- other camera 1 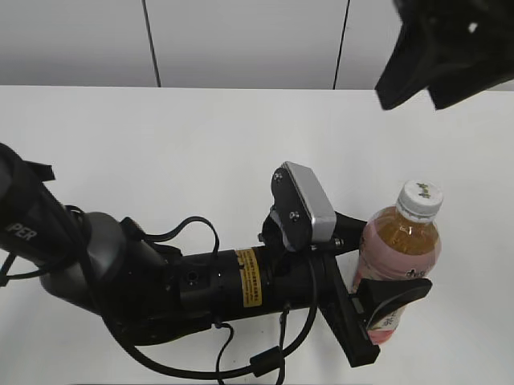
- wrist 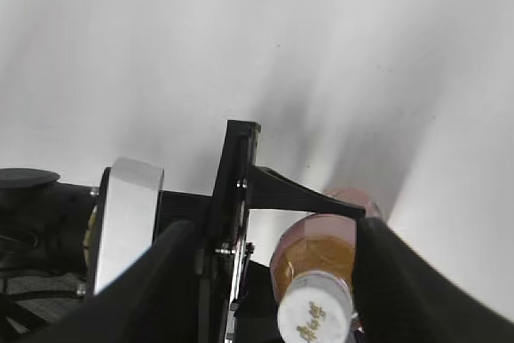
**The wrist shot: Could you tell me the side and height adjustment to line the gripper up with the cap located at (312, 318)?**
Translate 1.5 centimetres right and 5.7 centimetres down.

